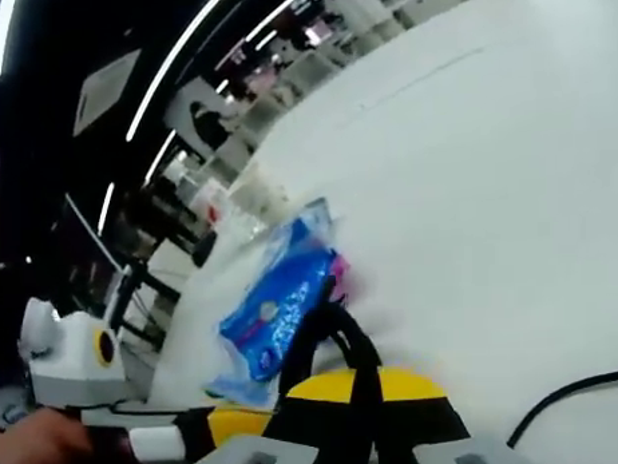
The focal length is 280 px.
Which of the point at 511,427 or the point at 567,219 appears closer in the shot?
the point at 511,427

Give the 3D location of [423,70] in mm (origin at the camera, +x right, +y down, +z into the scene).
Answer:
(181, -278, 396)

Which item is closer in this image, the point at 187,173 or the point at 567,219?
the point at 567,219

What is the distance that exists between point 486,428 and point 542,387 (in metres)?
0.032

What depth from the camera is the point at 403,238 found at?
0.205m

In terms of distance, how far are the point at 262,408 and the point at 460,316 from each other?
155mm

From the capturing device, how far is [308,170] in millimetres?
454

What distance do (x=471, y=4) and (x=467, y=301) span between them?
87.2 centimetres

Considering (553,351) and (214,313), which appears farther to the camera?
(214,313)

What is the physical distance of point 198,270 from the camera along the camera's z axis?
0.611 m

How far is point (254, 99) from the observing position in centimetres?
258.5

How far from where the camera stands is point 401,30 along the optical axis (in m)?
2.038

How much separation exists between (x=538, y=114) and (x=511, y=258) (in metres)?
0.143

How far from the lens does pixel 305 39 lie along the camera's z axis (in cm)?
258.7

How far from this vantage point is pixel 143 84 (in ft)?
11.089

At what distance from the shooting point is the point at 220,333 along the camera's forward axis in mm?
237

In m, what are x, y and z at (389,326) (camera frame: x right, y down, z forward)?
(0.050, 0.060, 0.167)

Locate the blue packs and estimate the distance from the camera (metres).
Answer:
(273, 302), 0.239 metres
